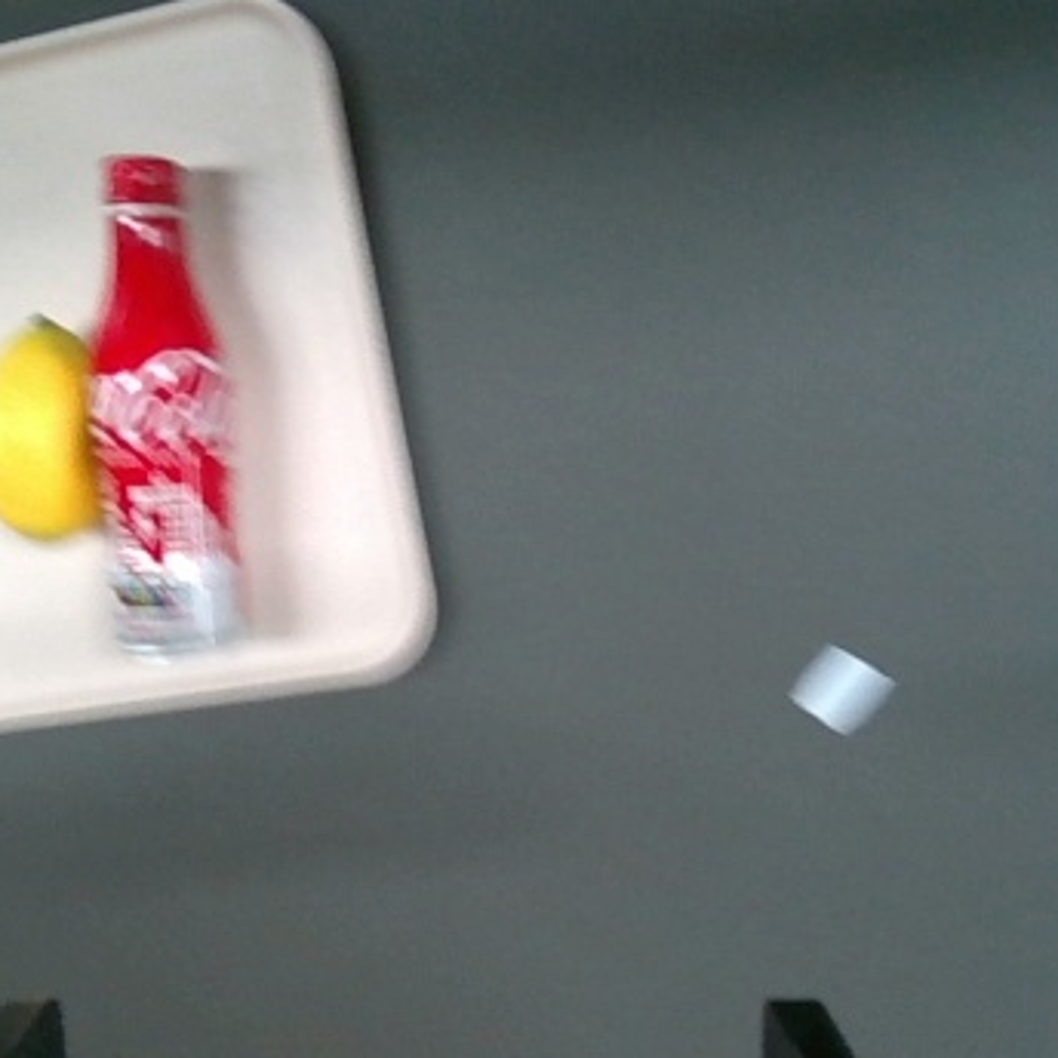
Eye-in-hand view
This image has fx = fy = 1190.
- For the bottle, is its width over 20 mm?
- yes
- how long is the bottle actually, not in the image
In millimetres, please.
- 185 mm
